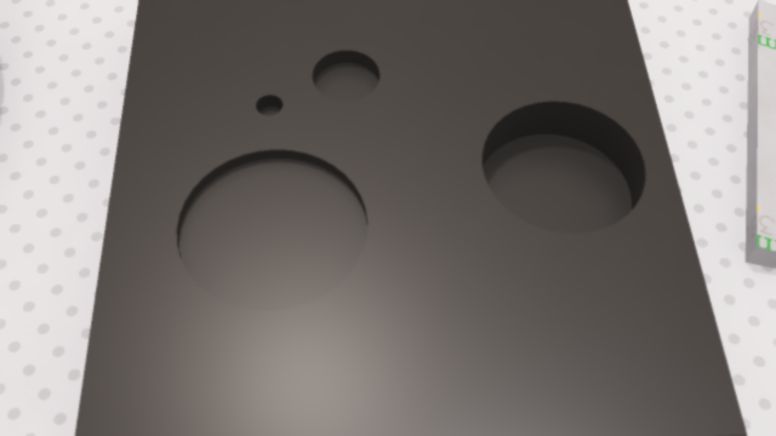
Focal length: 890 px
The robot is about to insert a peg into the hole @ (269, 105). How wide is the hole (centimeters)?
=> 0.8 cm.
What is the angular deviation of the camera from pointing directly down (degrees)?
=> 33 deg.
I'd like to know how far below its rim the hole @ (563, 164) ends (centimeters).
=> 1.6 cm.
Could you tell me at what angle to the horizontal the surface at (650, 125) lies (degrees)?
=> 0 deg.
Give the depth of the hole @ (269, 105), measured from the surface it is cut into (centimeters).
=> 0.6 cm.
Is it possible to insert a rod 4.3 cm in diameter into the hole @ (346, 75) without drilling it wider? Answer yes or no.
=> No.
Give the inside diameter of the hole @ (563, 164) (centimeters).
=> 4.8 cm.
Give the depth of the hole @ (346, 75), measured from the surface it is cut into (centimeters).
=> 0.6 cm.
